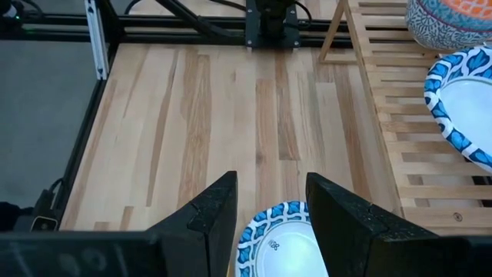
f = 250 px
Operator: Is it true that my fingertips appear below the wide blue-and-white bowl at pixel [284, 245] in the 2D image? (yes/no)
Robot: No.
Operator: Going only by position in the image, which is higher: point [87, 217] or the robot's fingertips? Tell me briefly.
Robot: The robot's fingertips are higher in the image.
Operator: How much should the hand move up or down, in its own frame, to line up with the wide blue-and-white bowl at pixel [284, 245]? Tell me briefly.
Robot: It's 0.244 metres down.
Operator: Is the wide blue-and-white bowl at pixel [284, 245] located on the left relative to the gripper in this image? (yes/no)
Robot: No
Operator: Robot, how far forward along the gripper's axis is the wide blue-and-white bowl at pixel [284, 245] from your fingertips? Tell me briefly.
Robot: Around 0.220 metres to go.
